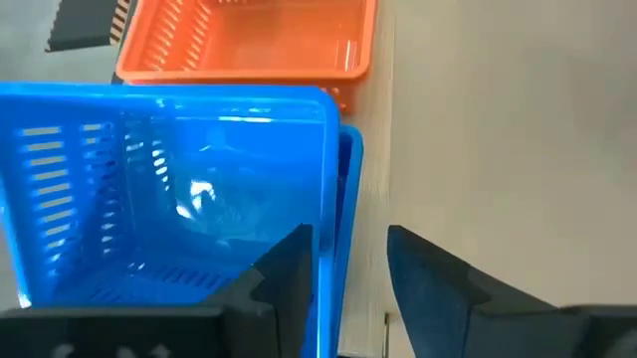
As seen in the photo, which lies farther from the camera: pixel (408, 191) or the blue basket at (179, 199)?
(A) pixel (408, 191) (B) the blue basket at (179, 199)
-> A
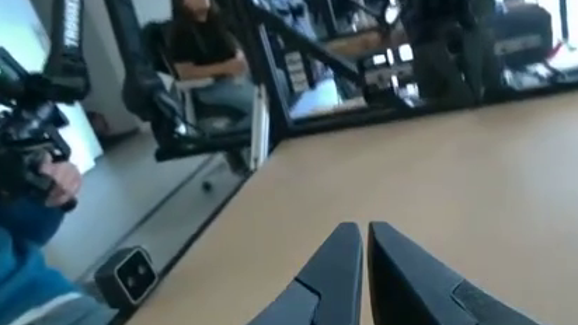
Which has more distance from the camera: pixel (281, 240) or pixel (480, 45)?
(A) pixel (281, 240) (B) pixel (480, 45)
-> A
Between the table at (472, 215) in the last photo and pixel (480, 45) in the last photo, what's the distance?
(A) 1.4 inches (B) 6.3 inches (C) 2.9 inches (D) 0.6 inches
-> B
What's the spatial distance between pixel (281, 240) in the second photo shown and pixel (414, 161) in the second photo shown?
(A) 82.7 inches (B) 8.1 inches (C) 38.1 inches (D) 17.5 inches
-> B
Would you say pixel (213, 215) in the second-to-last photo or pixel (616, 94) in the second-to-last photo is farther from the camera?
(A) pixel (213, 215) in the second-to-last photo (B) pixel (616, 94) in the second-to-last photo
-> B
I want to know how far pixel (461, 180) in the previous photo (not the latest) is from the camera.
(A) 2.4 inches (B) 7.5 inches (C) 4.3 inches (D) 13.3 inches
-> D
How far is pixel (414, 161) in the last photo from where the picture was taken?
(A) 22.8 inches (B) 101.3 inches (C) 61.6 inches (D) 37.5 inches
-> A
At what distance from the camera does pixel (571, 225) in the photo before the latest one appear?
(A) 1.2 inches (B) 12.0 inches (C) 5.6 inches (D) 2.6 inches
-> B
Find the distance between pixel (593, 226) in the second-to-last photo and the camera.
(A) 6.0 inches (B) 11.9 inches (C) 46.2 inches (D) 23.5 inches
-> B
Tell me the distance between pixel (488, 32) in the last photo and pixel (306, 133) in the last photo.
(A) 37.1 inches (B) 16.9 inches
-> B
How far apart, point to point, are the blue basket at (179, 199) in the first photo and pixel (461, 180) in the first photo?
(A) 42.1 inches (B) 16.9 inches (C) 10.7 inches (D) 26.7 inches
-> C
